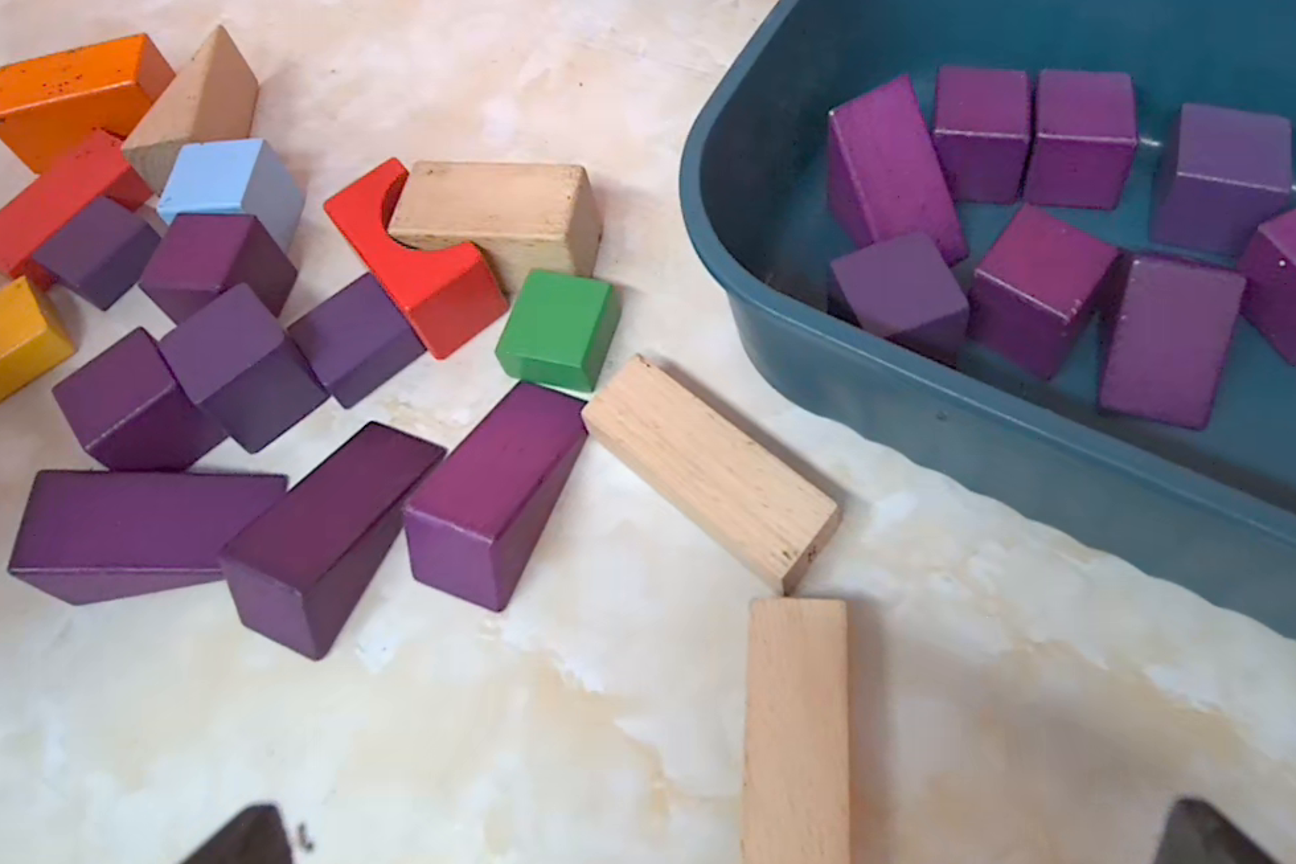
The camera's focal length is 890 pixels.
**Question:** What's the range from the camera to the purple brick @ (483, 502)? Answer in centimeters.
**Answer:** 23.9 cm

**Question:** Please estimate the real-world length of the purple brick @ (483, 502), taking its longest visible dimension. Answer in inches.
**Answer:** 2.5 in

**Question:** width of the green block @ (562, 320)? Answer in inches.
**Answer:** 1.3 in

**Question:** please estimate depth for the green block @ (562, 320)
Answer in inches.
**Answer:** 10.8 in

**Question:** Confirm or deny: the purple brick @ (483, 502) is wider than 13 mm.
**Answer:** yes

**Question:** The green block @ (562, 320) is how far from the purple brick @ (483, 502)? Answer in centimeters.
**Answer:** 6.1 cm

